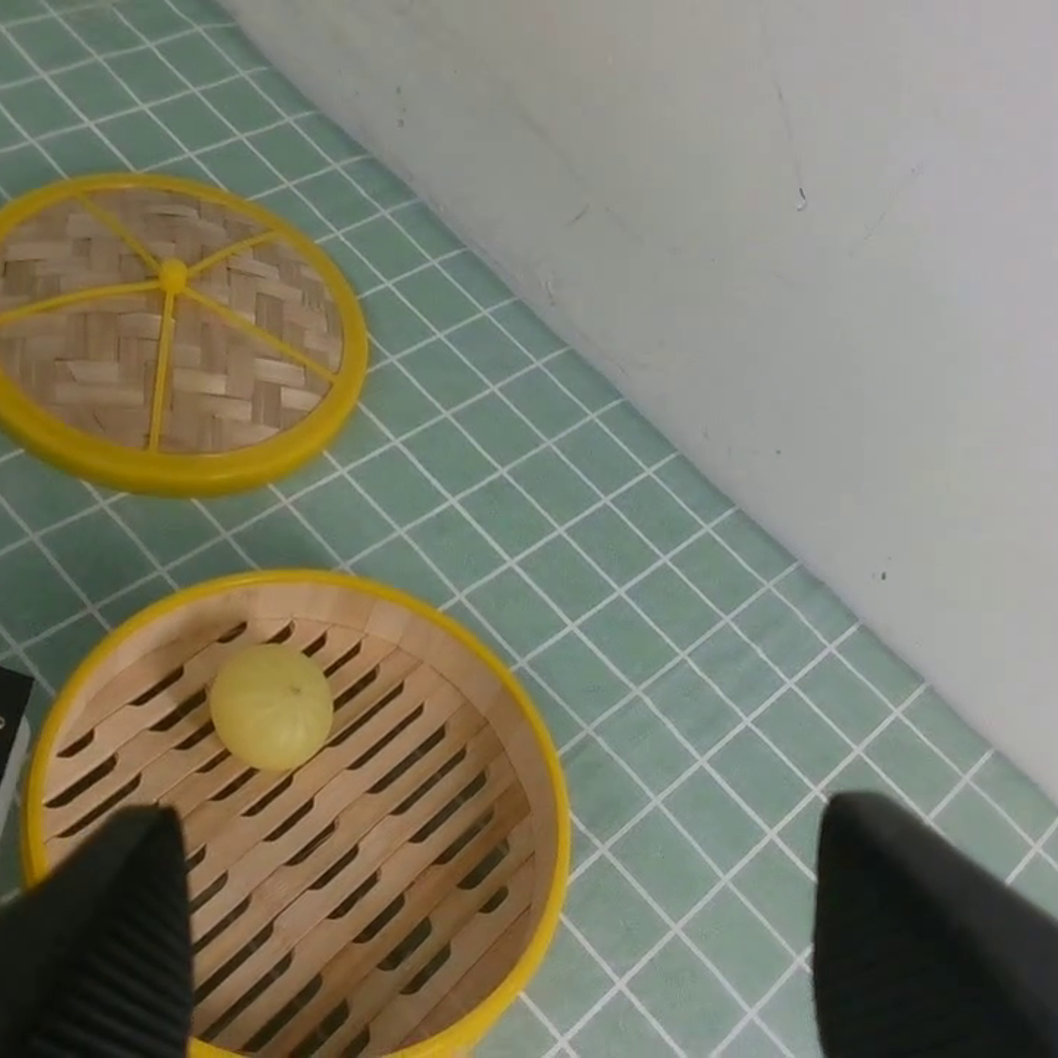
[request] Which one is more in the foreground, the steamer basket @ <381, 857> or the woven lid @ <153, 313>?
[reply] the steamer basket
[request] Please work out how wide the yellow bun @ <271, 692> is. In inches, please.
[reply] about 2.1 inches
